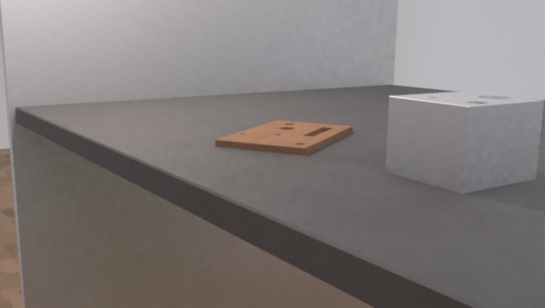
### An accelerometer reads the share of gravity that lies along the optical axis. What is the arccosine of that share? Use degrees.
78 deg

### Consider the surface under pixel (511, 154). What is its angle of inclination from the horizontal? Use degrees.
90 deg

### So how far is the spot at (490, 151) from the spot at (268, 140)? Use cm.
26.4 cm

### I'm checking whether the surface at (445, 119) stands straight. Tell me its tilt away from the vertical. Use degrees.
0 deg

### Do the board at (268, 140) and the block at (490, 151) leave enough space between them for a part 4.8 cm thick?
Yep

